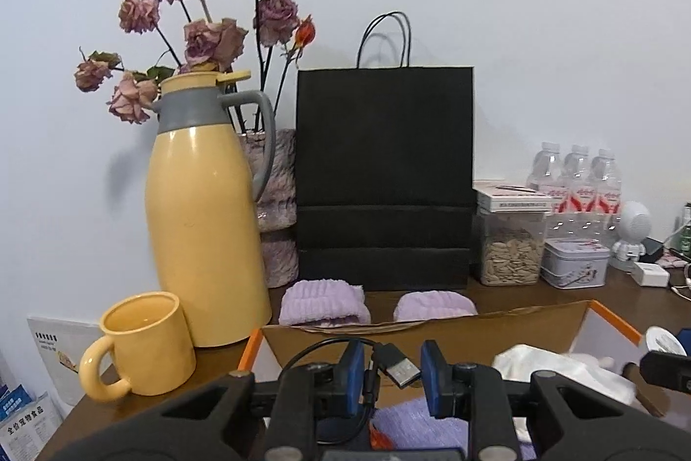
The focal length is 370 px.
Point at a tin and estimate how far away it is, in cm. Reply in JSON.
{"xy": [575, 263], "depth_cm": 52.3}
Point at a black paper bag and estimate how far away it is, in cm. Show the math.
Location: (384, 175)
Edges: (295, 179), (472, 179)
Span in pixels = 472 - 295 = 177 px
Physical span ~ 25.1 cm
Depth = focal length * physical span / span in pixels = 370 * 25.1 / 177 = 52.5 cm
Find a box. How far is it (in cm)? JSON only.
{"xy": [612, 317], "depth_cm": 30.0}
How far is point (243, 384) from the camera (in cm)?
9.0
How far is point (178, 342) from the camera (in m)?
0.315
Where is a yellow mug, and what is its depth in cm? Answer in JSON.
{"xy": [142, 346], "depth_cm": 27.7}
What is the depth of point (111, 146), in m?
0.556
